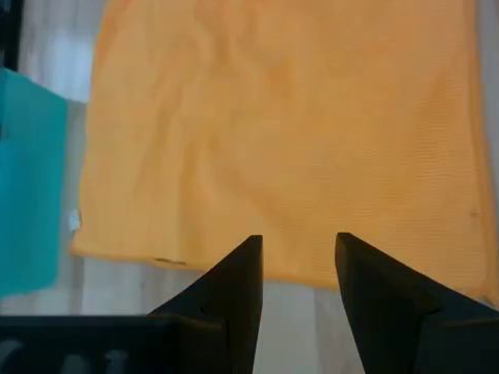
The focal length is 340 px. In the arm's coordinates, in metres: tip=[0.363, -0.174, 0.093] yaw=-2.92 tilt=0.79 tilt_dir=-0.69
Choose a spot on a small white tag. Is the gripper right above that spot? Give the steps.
Small white tag: at (74, 216)
Where the gripper would land: (376, 258)
Gap right in the image ≈ -0.323 m
Gap up in the image ≈ 0.054 m
Image right, in the arm's axes = (cos(yaw), sin(yaw)) = (cos(-2.92), sin(-2.92)) = (-0.976, -0.220)
Image up, in the arm's axes = (-sin(yaw), cos(yaw)) = (0.220, -0.976)
Move = gap right · image right + gap up · image up = -0.323 · (-0.976, -0.220) + 0.054 · (0.220, -0.976) = (0.327, 0.018) m
Target = tip + move = (0.363, -0.174) + (0.327, 0.018) = (0.690, -0.156) m
Length of the move = √(0.327² + 0.018²) = 0.327 m
Lined up (within 0.02 m)? 0.327 ≥ 0.02, so no
